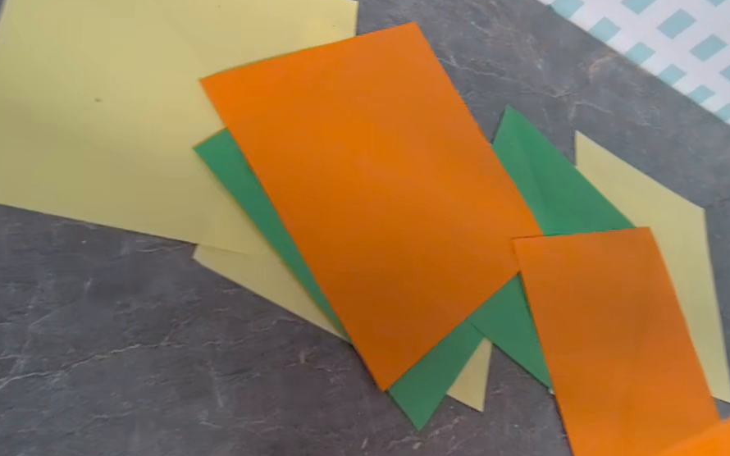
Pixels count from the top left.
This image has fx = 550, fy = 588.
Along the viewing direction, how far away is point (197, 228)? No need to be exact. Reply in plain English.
About 28 cm from the camera.

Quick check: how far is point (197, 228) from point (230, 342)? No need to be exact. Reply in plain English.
The distance is about 6 cm.

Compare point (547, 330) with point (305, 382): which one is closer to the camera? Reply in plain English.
Looks like point (305, 382).

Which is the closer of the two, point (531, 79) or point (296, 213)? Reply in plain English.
Should be point (296, 213).

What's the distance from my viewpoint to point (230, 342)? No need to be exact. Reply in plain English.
27 cm or so.

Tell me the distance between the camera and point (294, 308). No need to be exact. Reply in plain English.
I'd estimate 29 cm.

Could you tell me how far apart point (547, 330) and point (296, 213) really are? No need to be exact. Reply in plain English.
Roughly 20 cm.

